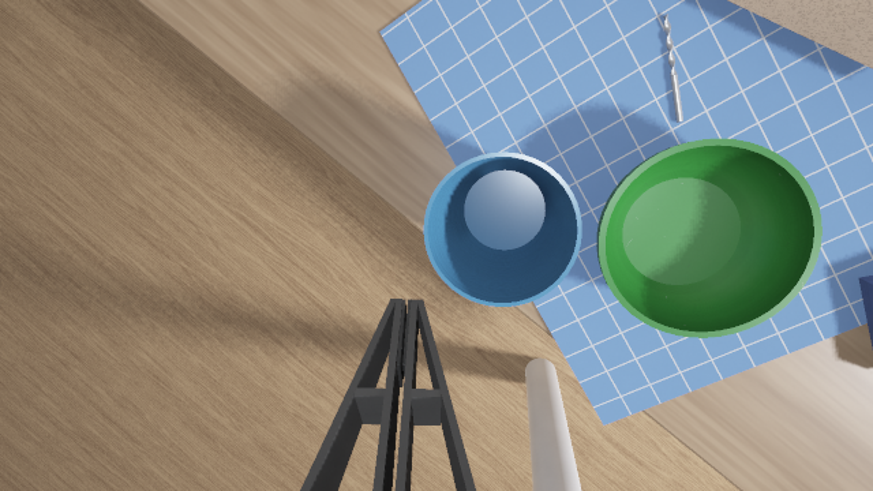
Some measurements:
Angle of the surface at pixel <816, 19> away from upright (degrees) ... 27
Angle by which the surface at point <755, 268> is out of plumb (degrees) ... 38
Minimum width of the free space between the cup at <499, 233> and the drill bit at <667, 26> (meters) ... 0.089
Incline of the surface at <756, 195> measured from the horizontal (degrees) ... 50
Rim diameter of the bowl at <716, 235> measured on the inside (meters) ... 0.104
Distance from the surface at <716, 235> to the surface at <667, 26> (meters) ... 0.130
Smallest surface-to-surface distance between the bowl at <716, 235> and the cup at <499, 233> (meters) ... 0.022
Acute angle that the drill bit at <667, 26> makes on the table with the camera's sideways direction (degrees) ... 77
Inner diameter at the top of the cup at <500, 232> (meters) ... 0.068
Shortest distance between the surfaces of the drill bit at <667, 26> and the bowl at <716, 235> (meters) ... 0.025
